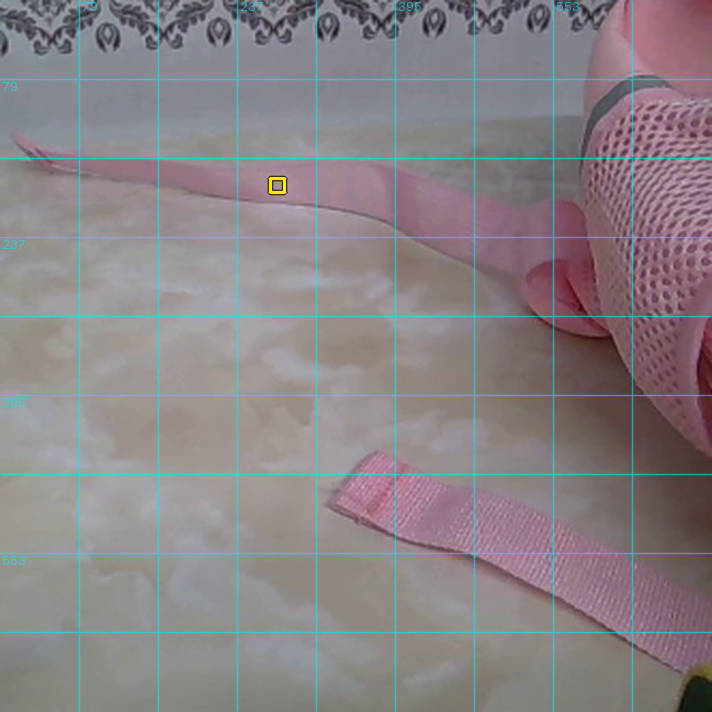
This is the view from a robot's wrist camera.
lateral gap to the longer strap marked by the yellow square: Right: 1.2 centimetres
